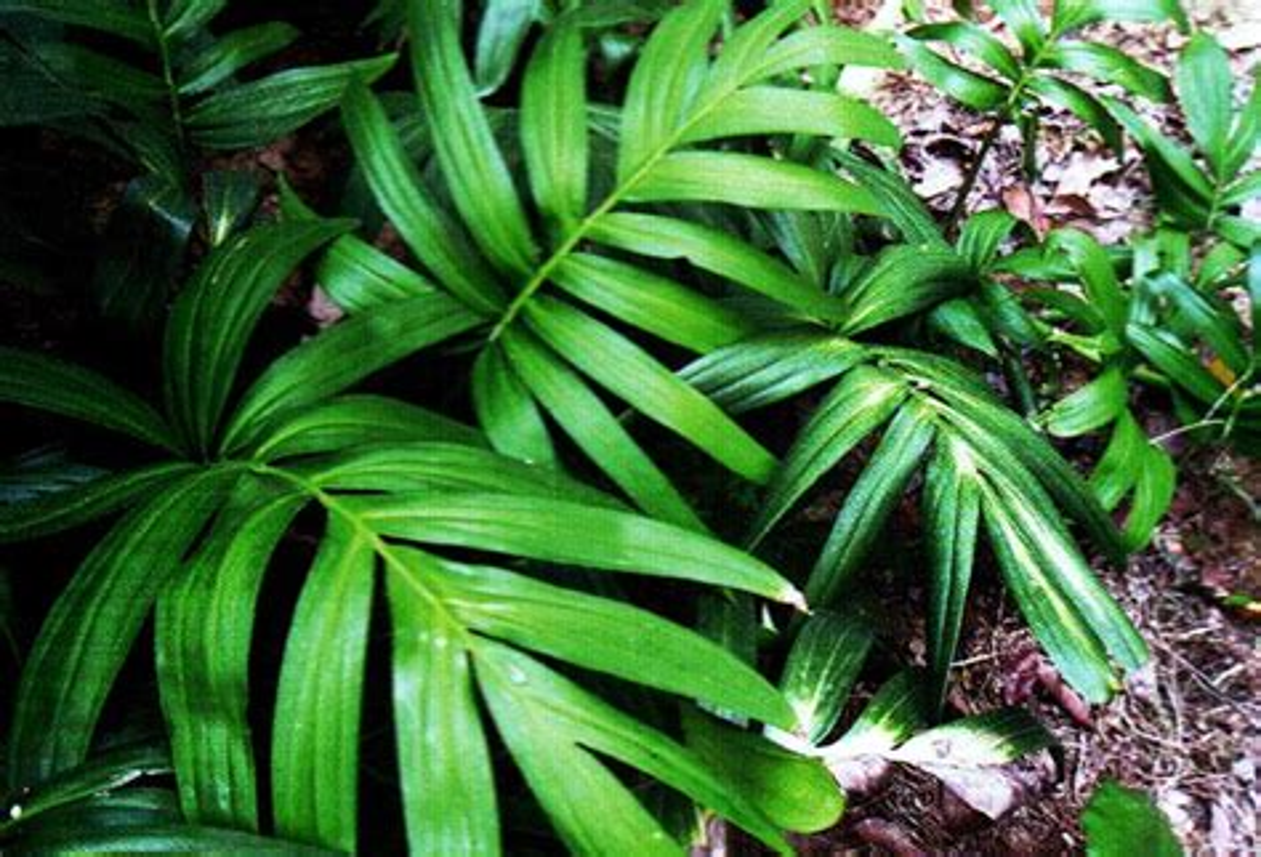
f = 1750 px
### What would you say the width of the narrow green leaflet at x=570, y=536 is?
2 centimetres.

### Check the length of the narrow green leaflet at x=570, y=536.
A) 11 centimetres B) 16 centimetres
B) 16 centimetres

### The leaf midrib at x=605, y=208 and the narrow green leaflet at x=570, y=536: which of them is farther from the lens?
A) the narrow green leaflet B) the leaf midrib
B) the leaf midrib

